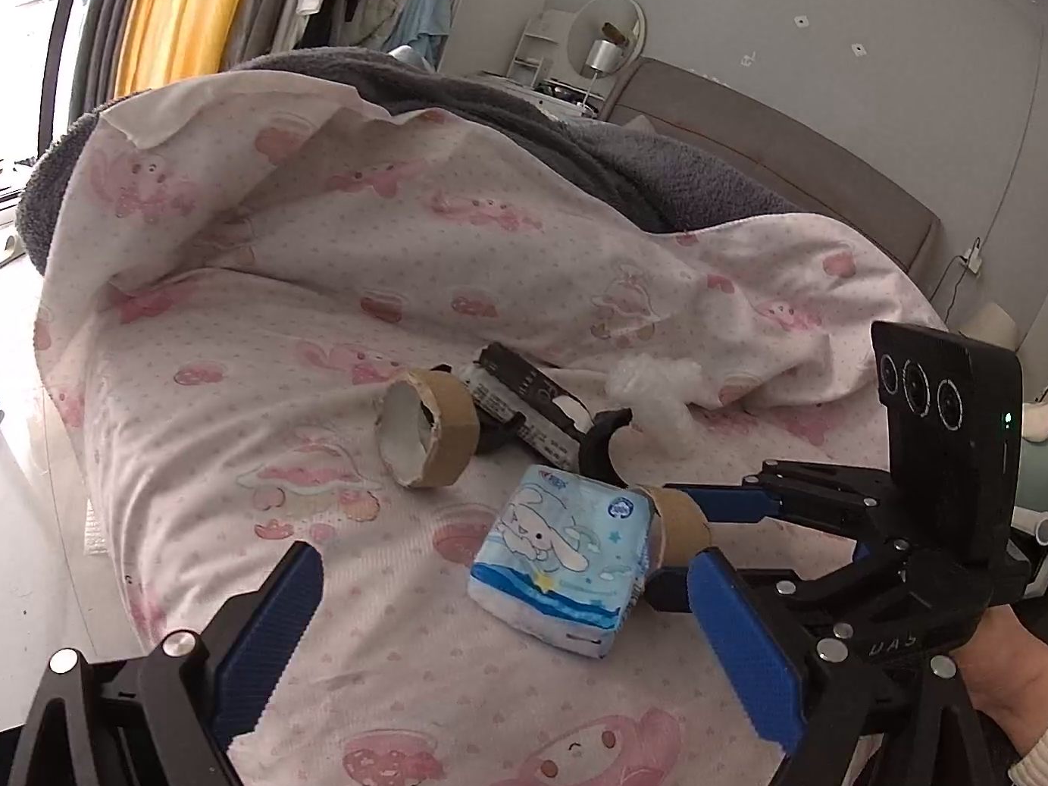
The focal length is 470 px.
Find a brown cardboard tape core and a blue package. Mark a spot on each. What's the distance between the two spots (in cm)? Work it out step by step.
Brown cardboard tape core: at (440, 410), depth ≈ 16.2 cm
Blue package: at (563, 560), depth ≈ 16.0 cm
Difference across the image ≈ 6.9 cm
Depth difference = 16.2 − 16.0 = 0.2 cm
Total distance = √(difference across the image² + depth difference²) = √(6.9² + 0.2²) = 6.9 cm
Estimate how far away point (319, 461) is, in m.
0.181
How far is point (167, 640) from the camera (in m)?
0.065
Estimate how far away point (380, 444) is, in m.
0.199
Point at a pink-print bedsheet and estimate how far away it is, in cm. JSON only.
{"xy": [264, 245], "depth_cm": 25.6}
